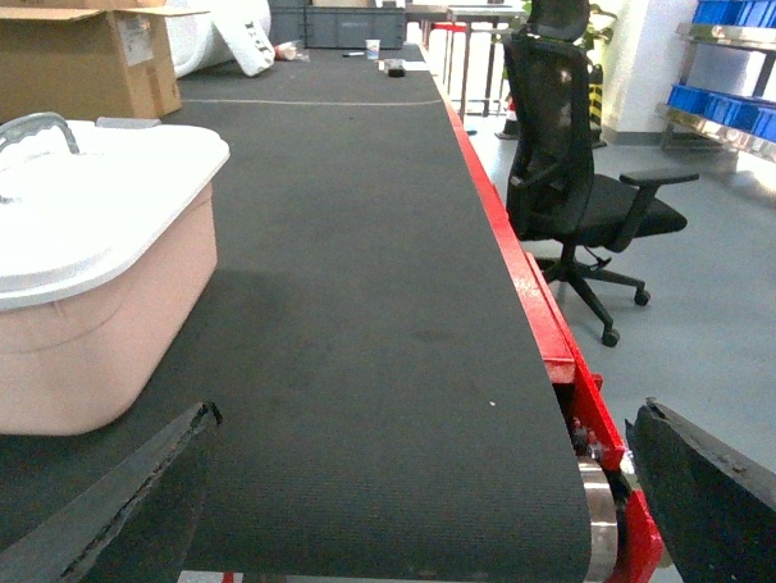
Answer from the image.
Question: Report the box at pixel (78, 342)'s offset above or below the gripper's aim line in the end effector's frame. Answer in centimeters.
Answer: 11.4 cm down

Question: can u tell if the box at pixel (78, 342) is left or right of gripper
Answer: left

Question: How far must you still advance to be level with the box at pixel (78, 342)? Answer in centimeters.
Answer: 18.8 cm

